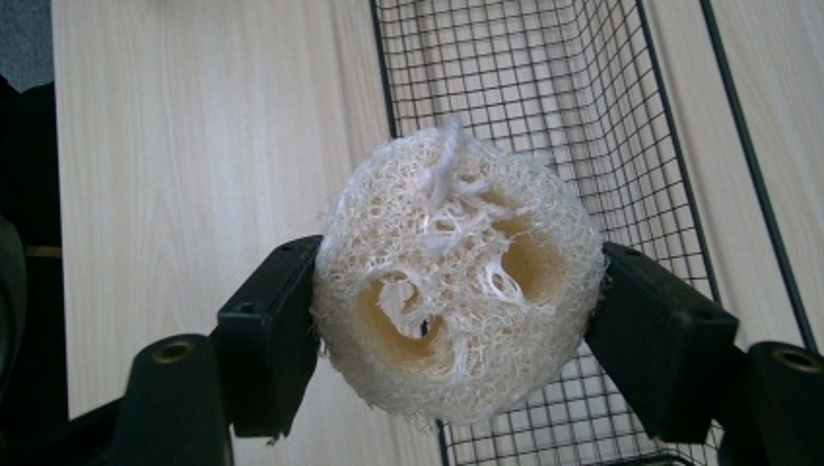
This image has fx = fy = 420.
**Question:** Estimate the camera's range to the pale round loofah sponge slice at <459, 272>.
**Answer:** Its depth is about 7.2cm.

**Question:** would the pale round loofah sponge slice at <459, 272> be more than 3.1cm across
**Answer:** Yep.

